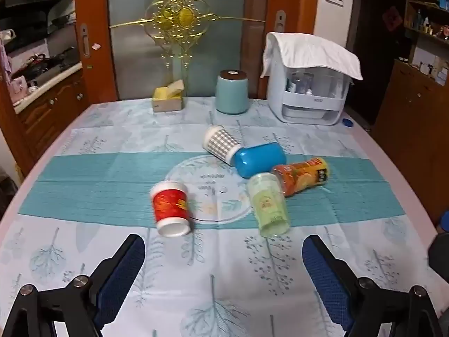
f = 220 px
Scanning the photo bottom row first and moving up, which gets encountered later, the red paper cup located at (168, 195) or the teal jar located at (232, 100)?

the teal jar

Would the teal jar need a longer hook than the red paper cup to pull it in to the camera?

yes

